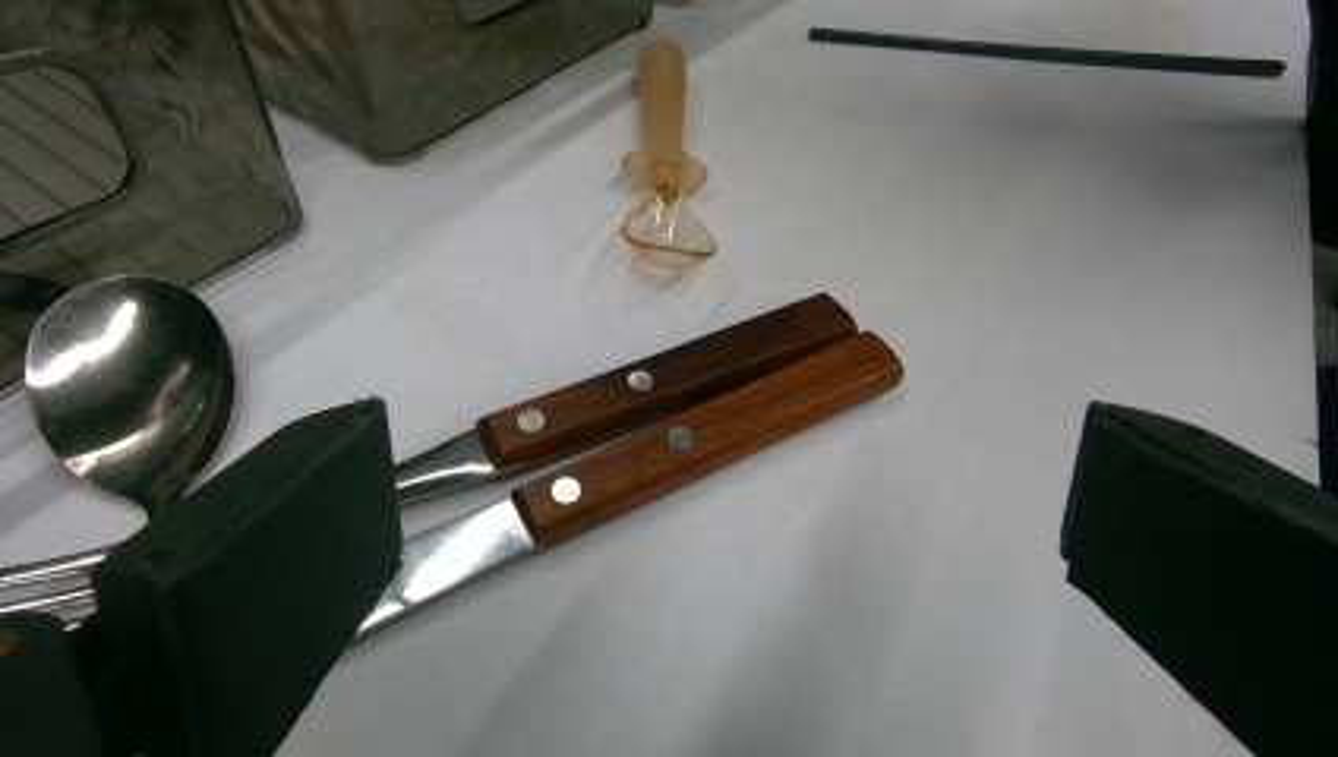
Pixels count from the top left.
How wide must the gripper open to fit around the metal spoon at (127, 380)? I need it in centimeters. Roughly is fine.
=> 4 cm
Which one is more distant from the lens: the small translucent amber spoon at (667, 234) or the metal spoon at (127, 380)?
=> The small translucent amber spoon
